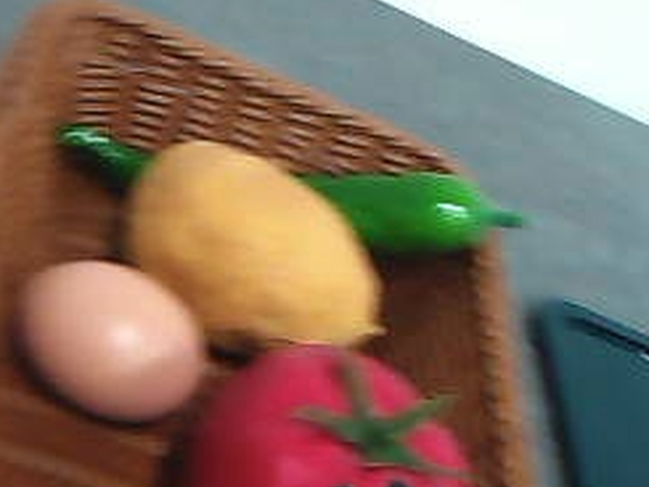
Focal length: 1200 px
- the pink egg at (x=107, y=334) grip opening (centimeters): 5.7
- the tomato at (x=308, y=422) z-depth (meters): 0.318
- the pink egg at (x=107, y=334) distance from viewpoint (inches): 14.0
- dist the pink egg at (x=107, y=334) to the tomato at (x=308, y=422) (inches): 2.9
